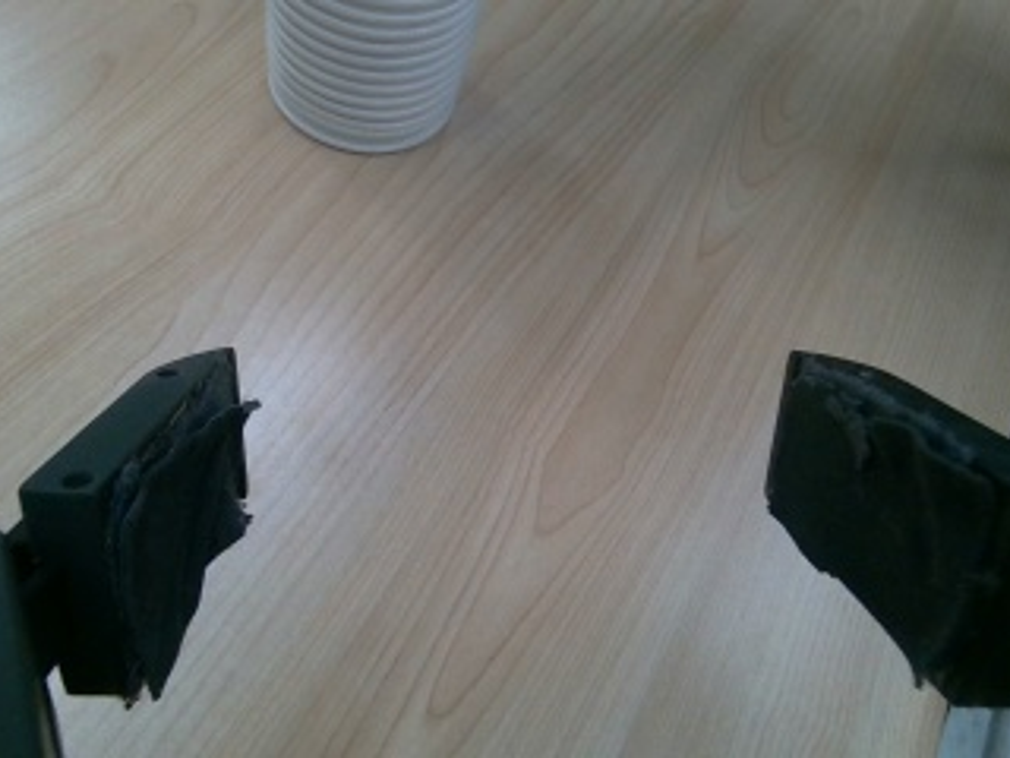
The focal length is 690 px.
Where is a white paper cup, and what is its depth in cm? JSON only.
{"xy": [367, 55], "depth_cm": 21.2}
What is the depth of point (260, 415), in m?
0.20
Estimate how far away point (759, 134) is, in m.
0.29
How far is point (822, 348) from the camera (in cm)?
24.5
